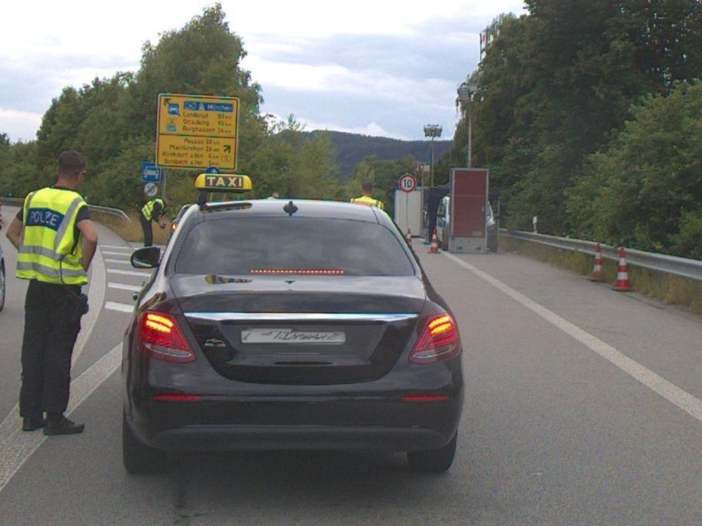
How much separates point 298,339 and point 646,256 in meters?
18.0

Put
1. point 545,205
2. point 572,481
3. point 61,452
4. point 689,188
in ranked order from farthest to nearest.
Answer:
1. point 545,205
2. point 689,188
3. point 61,452
4. point 572,481

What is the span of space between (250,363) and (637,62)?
38800mm

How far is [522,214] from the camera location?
47749mm

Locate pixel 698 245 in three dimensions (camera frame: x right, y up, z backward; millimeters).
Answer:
(6371, 322, -23042)

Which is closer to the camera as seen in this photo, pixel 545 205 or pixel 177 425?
pixel 177 425

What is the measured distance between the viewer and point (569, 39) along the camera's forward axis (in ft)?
139

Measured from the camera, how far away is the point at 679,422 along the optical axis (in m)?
8.94

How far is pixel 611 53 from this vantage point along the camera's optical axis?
3999 centimetres

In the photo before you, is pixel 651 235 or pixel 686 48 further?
pixel 686 48

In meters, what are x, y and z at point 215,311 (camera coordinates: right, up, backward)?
(-0.65, -0.22, -6.08)

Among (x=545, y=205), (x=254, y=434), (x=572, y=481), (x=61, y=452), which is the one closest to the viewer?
(x=254, y=434)

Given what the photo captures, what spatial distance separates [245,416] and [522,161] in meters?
52.4

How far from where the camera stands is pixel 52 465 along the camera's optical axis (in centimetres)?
741

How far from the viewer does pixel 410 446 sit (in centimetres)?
606

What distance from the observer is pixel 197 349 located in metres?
6.06

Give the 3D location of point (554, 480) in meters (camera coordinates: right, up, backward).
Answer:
(1.12, -1.14, -6.99)

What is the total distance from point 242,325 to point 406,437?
3.09ft

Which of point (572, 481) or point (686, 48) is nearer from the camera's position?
point (572, 481)

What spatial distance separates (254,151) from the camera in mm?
61968

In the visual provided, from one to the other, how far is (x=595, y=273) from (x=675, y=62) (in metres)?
18.4

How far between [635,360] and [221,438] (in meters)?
7.15

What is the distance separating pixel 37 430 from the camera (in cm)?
806
